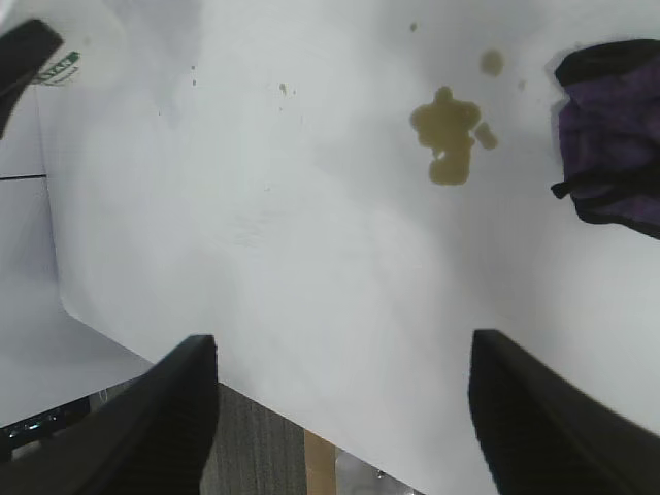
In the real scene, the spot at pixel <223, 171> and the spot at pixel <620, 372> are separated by 14.3 in, point to point.
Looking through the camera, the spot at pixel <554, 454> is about 3.2 in away.
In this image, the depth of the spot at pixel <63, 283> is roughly 31.8 in.
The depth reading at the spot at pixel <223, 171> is 19.8 in.
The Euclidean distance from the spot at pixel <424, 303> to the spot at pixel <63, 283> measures 25.4 in.
